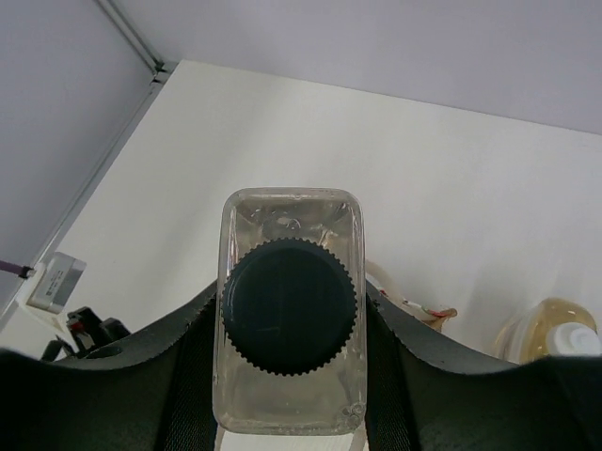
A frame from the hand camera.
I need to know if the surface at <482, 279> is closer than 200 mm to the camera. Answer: No
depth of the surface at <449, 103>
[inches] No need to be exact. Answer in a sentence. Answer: Seen from the camera, the surface at <449, 103> lies at a depth of 23 in.
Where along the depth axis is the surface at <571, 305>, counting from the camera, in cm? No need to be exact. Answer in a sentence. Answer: Along the camera's viewing axis, the surface at <571, 305> is 31 cm out.
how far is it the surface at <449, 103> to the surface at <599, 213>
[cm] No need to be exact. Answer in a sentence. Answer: In the real scene, the surface at <449, 103> and the surface at <599, 213> are separated by 26 cm, point to point.
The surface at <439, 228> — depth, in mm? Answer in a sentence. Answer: The distance from the camera to the surface at <439, 228> is 511 mm.
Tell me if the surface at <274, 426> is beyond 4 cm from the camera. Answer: Yes
